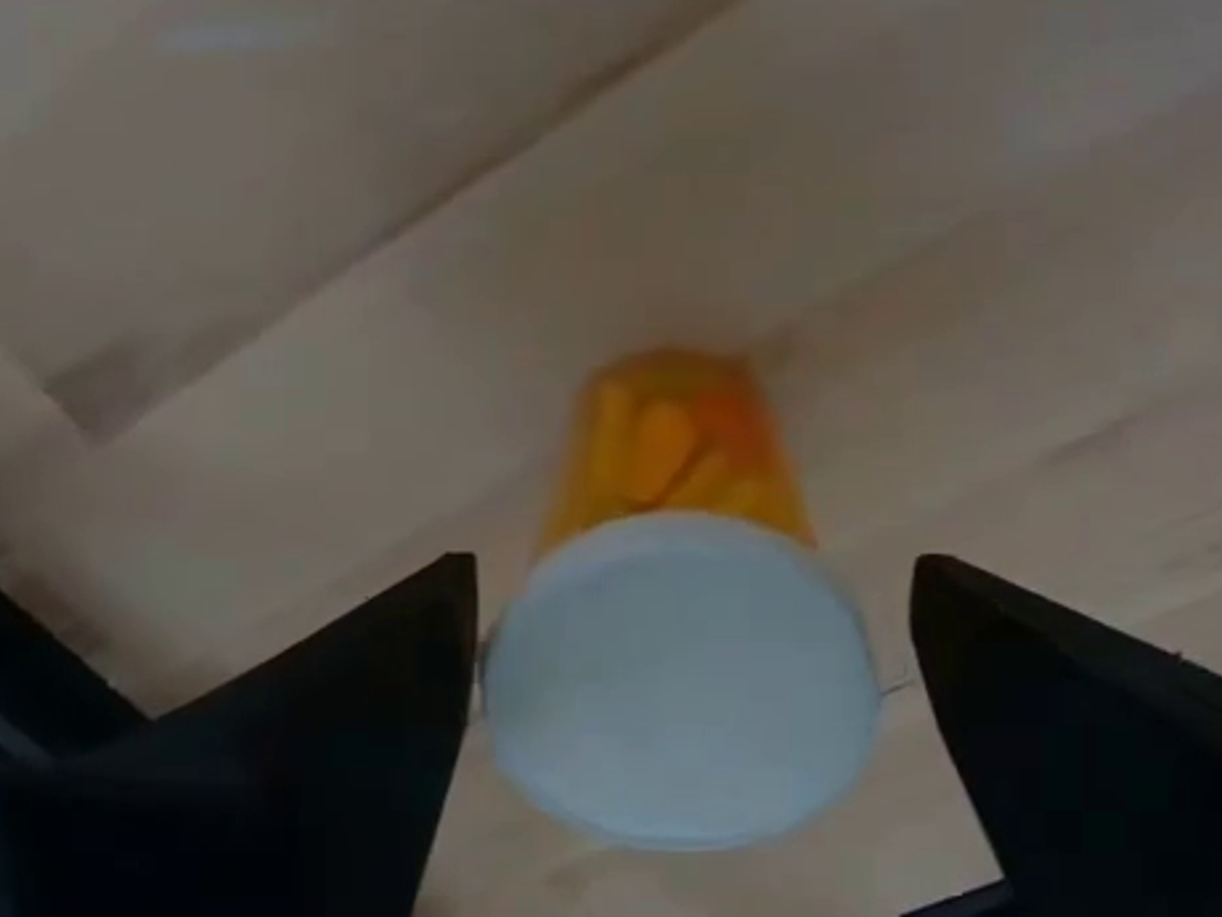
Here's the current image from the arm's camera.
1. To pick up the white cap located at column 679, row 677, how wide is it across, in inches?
approx. 1.7 inches
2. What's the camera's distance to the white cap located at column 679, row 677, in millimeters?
approx. 95 millimeters
